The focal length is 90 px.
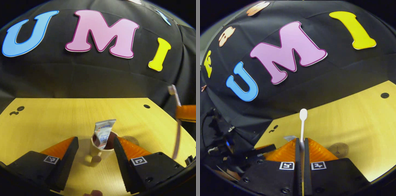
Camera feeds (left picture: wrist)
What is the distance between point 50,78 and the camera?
0.408 meters

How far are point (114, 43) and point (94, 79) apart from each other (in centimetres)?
24.7

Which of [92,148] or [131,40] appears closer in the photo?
[92,148]

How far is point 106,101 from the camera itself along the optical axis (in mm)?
540

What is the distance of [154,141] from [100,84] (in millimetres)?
442

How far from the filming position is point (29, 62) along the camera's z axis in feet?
1.008

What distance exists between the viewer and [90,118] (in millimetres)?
384

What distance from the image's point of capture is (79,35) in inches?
11.58

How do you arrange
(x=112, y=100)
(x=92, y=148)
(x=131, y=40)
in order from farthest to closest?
1. (x=112, y=100)
2. (x=131, y=40)
3. (x=92, y=148)

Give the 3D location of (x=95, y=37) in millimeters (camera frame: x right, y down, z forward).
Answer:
(-10, -325, 315)

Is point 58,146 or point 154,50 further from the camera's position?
point 154,50

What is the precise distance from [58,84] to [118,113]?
36.7 cm

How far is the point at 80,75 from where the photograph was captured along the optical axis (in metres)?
0.440

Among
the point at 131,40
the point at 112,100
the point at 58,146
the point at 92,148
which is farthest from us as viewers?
the point at 112,100

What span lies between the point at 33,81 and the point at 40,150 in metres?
0.402

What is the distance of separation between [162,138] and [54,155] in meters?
0.428

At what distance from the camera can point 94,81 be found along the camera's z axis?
482mm

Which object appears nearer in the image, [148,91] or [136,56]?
[136,56]

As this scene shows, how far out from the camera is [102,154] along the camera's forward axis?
17.5 centimetres

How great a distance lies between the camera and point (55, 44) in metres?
0.294

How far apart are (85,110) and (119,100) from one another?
0.265 metres

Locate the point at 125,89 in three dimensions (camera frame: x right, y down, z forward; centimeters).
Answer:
(18.4, -6.6, 56.4)

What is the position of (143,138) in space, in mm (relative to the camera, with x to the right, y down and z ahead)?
(192, 189, 293)
